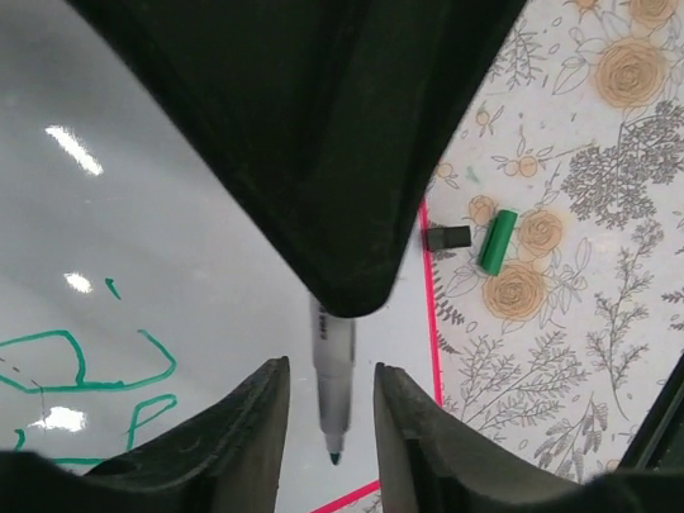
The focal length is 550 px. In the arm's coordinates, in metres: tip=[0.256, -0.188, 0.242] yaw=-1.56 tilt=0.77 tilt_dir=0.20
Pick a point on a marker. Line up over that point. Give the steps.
Marker: at (333, 329)
Spot straight below the gripper: (326, 378)
Offset right in the picture: about 0.007 m
Offset up in the picture: about 0.018 m
Picture right, in the arm's axes = (cos(yaw), sin(yaw)) = (cos(-1.56), sin(-1.56)) = (0.011, -1.000)
Picture up, in the arm's axes = (-sin(yaw), cos(yaw)) = (1.000, 0.011)
Move = offset right * picture right + offset up * picture up = 0.007 * (0.011, -1.000) + 0.018 * (1.000, 0.011) = (0.018, -0.007) m
Goal = tip + move = (0.256, -0.188) + (0.018, -0.007) = (0.274, -0.195) m
Length of the move = sqrt(0.018^2 + (-0.007)^2) = 0.019 m
Lined up before moving (within 0.02 m)? 0.019 < 0.02, so yes
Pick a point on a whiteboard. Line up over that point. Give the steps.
Whiteboard: at (34, 256)
Spot straight below the gripper: (326, 378)
Offset right in the picture: about -0.123 m
Offset up in the picture: about 0.031 m
Picture right, in the arm's axes = (cos(yaw), sin(yaw)) = (cos(-1.56), sin(-1.56)) = (0.011, -1.000)
Picture up, in the arm's axes = (-sin(yaw), cos(yaw)) = (1.000, 0.011)
Move = offset right * picture right + offset up * picture up = -0.123 * (0.011, -1.000) + 0.031 * (1.000, 0.011) = (0.030, 0.123) m
Goal = tip + move = (0.256, -0.188) + (0.030, 0.123) = (0.286, -0.065) m
Length of the move = sqrt(0.030^2 + 0.123^2) = 0.127 m
Lined up before moving (within 0.02 m)? 0.127 >= 0.02, so no
